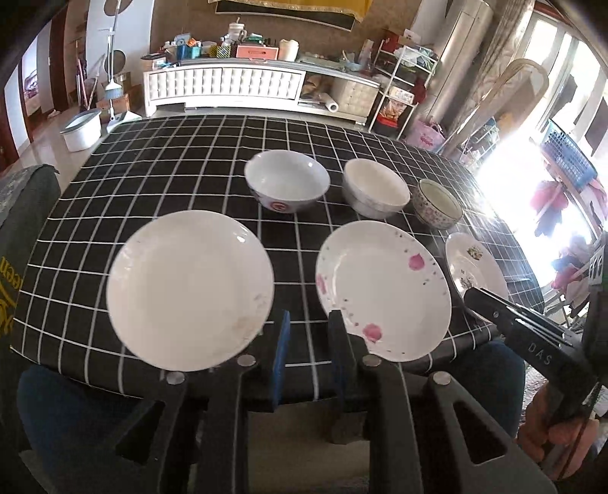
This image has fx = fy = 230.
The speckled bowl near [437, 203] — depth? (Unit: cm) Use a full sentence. In camera coordinates, the speckled bowl near [437, 203] has a depth of 37.3 centimetres.
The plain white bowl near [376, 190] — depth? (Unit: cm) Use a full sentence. In camera coordinates, the plain white bowl near [376, 190] has a depth of 37.6 centimetres.
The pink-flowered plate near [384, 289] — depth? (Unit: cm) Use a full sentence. In camera coordinates, the pink-flowered plate near [384, 289] has a depth of 28.5 centimetres.
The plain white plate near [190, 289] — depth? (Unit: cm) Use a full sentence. In camera coordinates, the plain white plate near [190, 289] has a depth of 21.9 centimetres.
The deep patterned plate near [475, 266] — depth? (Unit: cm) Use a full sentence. In camera coordinates, the deep patterned plate near [475, 266] has a depth of 36.3 centimetres.
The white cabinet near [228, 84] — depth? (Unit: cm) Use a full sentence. In camera coordinates, the white cabinet near [228, 84] has a depth of 121.5 centimetres.
